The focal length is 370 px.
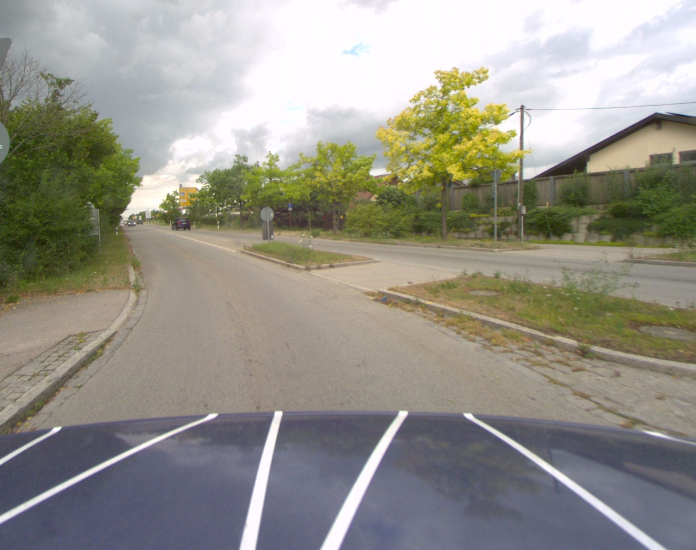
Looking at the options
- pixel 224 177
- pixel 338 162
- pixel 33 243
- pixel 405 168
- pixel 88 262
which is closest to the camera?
pixel 33 243

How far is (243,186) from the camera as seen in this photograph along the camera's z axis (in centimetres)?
3596

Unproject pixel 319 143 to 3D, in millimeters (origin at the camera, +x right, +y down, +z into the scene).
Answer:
(-1947, -8425, 22980)

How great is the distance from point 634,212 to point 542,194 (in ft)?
18.1

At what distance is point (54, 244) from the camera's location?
8.28 m

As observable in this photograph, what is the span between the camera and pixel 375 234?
1924 cm

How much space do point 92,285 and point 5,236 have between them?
2190 mm

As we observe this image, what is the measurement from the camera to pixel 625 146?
32.6 metres

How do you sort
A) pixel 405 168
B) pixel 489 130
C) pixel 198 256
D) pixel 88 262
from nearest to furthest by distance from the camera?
pixel 88 262, pixel 198 256, pixel 489 130, pixel 405 168

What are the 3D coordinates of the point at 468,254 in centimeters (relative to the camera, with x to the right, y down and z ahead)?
(383, -76, 1334)

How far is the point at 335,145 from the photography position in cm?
2244

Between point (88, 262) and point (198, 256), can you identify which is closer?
point (88, 262)

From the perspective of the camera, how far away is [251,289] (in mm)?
8009

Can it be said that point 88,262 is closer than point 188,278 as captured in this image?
No

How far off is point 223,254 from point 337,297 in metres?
9.06

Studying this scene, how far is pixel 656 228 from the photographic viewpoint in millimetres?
16026

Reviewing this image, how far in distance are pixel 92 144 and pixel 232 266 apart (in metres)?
6.32

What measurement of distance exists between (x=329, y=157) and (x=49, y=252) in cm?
1813

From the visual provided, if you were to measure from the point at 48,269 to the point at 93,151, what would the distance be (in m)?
6.06

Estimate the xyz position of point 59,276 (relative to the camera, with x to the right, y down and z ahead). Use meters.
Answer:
(-7.46, 0.09, 8.42)

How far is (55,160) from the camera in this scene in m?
8.63

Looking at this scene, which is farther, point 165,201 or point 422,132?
point 165,201

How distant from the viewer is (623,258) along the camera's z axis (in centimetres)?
1229
